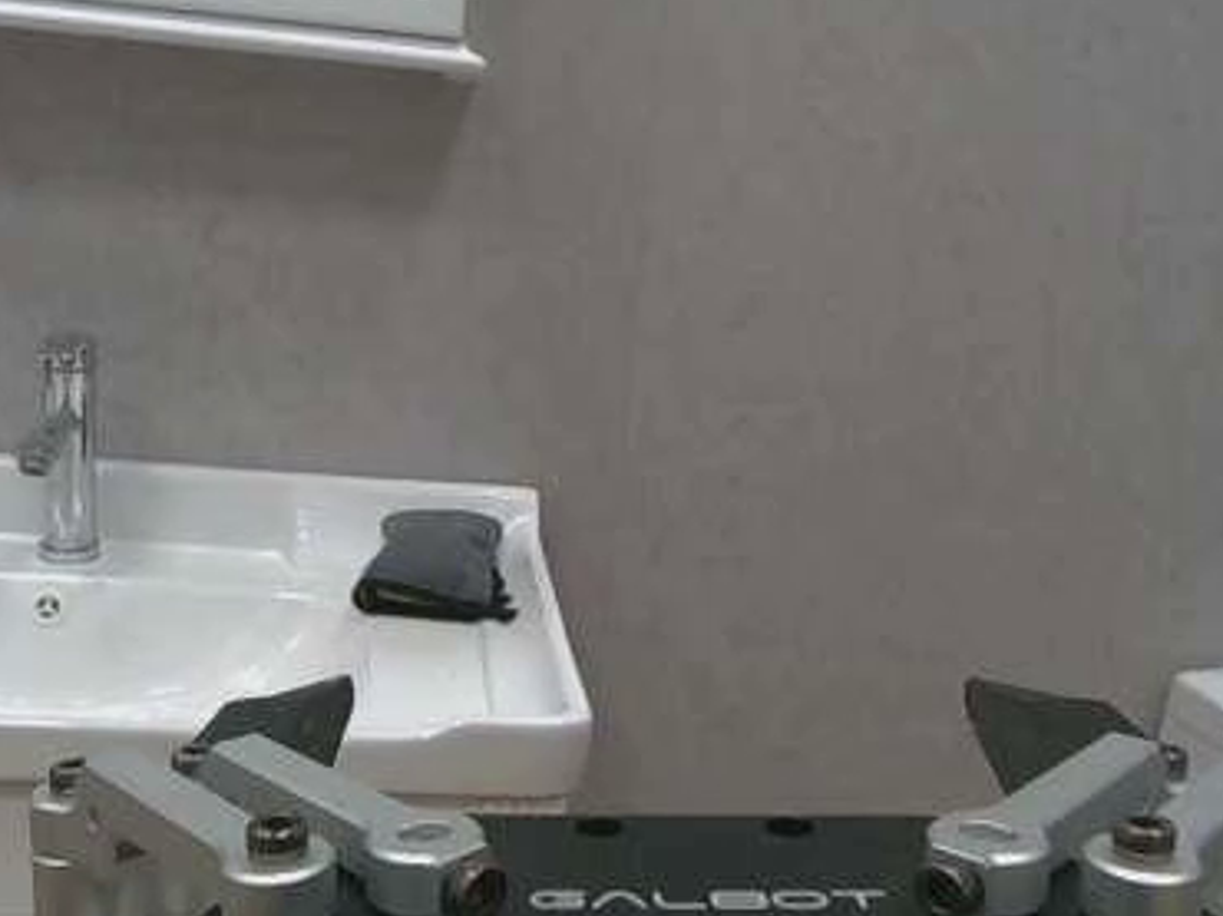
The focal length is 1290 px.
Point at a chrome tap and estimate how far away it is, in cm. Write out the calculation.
Location: (61, 454)
Edges: (53, 335), (57, 560)
Apparent span = √((57 - 53)² + (560 - 335)²) = 225 px
Actual span ≈ 19.0 cm
Depth = focal length × actual span / apparent span = 1290 × 19.0 / 225 = 108.9 cm
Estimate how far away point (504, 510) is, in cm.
114.9
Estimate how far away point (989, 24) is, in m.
1.160
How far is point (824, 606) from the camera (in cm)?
124.7
